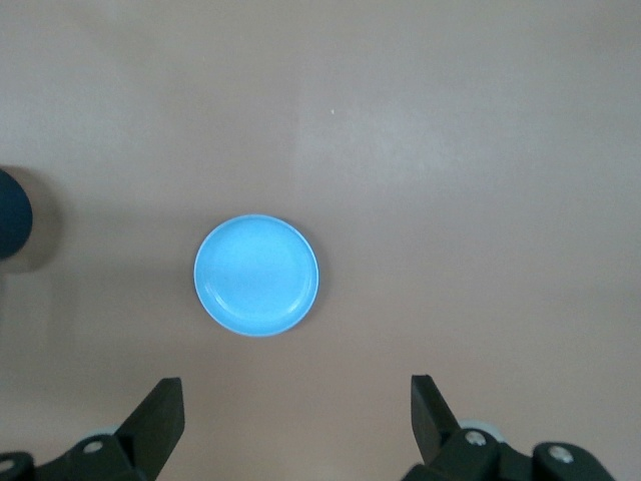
Along the camera's viewing axis, the point at (355, 212) is 24.5 inches out.
Of the point at (3, 242) and the point at (202, 431), the one in front from the camera's view is the point at (3, 242).
The camera sees the point at (510, 429) at a depth of 27.1 inches.
In the real scene, the point at (3, 242) and the point at (202, 431) are separated by 17.4 inches, point to point.
The point at (482, 346) is at a depth of 26.0 inches.
distance from the point at (241, 340) to the point at (355, 212) is roughly 11.3 inches
The estimated depth of the point at (241, 340) from the camera is 26.0 inches.
The estimated distance from the point at (482, 346) to the point at (100, 114) is 28.6 inches.
